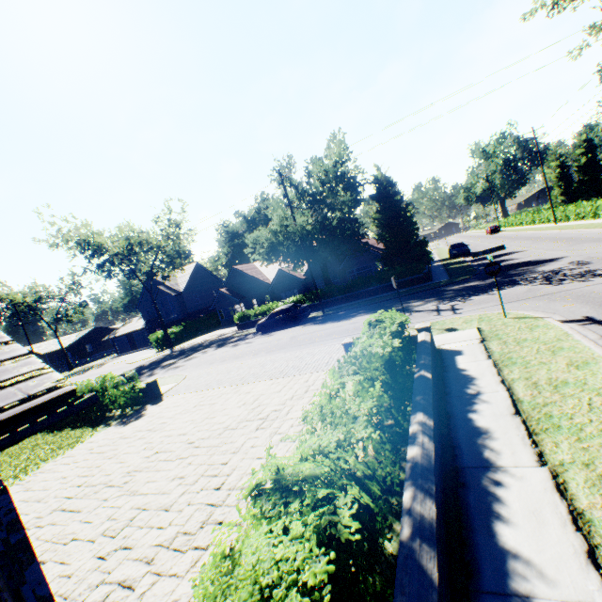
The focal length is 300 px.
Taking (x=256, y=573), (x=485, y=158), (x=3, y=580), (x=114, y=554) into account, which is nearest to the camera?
(x=256, y=573)

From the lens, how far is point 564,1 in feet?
66.9

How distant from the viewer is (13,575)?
9.61 ft

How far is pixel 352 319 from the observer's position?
1923 centimetres

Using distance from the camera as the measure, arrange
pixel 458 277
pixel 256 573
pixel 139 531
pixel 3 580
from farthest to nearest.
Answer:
pixel 458 277 → pixel 139 531 → pixel 3 580 → pixel 256 573

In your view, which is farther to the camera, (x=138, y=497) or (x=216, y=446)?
(x=216, y=446)

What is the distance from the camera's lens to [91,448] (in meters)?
11.0

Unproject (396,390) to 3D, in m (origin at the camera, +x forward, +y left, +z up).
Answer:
(5.81, -1.84, -1.73)

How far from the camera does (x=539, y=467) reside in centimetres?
420

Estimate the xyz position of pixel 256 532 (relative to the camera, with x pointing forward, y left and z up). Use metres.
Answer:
(2.50, 0.37, -1.92)

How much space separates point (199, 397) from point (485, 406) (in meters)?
10.9

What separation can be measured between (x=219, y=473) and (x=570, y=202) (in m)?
81.3

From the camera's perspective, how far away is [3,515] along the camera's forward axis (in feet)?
9.61

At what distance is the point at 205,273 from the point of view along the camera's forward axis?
53062mm

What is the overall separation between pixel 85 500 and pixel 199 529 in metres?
4.29

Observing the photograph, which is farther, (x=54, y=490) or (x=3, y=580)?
(x=54, y=490)

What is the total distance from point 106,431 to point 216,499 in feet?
30.3

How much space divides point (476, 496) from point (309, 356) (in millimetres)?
9795

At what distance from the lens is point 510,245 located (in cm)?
3100

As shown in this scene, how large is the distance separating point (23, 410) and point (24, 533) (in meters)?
1.33

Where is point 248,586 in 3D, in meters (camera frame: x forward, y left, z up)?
(2.17, 0.38, -2.05)

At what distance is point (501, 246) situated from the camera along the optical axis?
1007 cm

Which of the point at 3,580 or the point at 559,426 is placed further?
the point at 559,426
